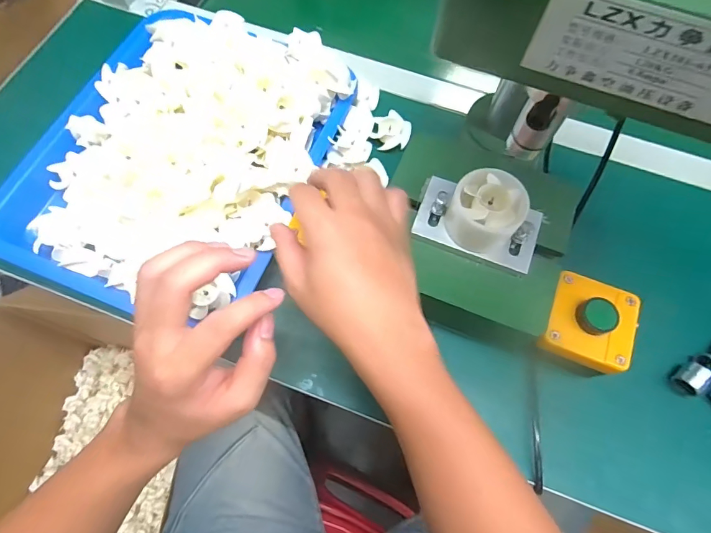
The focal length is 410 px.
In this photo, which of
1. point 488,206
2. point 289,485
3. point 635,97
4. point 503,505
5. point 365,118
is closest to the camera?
point 635,97

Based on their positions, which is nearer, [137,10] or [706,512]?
[706,512]

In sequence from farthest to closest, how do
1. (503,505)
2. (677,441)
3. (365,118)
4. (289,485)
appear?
(289,485) → (365,118) → (677,441) → (503,505)

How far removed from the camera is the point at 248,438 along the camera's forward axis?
1.693ft

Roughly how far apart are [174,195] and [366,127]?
211 millimetres

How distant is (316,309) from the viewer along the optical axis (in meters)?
0.265

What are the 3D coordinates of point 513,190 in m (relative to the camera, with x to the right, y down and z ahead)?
(0.119, -0.058, 0.314)

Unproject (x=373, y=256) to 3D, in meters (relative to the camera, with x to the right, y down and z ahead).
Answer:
(0.012, -0.006, 0.263)

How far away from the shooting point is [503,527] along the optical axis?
247 millimetres

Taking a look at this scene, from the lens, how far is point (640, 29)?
0.122 m

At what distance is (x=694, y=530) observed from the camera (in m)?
0.335

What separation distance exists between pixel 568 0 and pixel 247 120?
1.069ft

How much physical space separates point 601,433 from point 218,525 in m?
0.405

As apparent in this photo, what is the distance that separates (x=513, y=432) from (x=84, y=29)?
0.683m

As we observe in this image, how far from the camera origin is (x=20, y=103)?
49.9 cm

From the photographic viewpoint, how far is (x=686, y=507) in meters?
0.340

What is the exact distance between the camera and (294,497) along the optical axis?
507 millimetres

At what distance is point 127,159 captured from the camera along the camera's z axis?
0.365 m

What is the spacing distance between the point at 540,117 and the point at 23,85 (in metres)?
0.587

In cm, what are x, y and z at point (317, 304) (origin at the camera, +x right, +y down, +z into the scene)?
(-2.4, 2.4, 26.4)

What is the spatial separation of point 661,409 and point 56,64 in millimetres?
765

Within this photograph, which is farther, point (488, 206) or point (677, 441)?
point (677, 441)

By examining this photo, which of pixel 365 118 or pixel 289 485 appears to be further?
pixel 289 485
